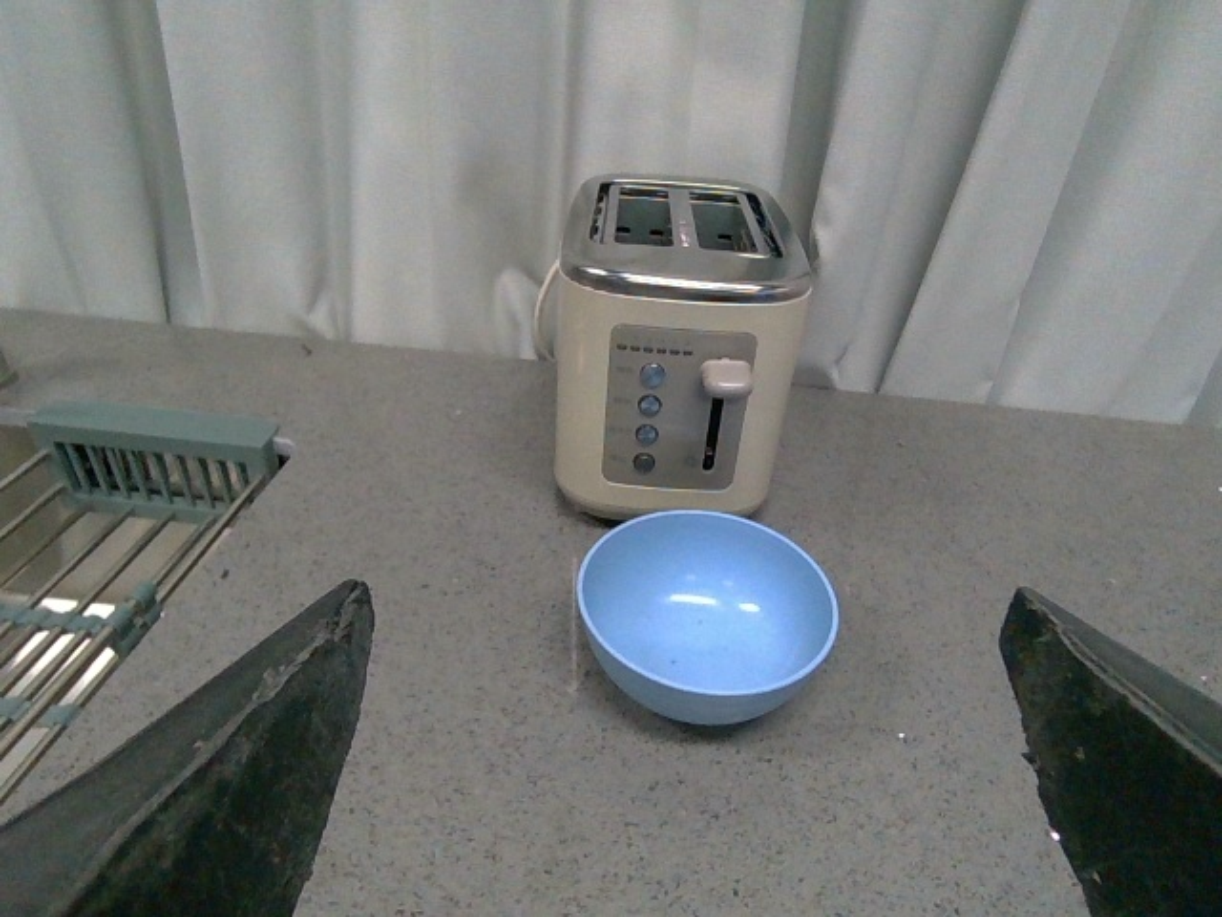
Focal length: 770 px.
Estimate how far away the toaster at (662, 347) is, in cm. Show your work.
True span ≈ 14.5 cm
Edge pixels: (555, 346), (798, 349)
Span in the image = √((798 − 555)² + (349 − 346)²) = 243 px
Depth = focal length × true span / span in the image = 770 × 14.5 / 243 = 45.9 cm
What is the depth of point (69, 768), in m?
0.353
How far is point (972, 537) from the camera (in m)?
0.541
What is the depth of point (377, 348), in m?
0.754
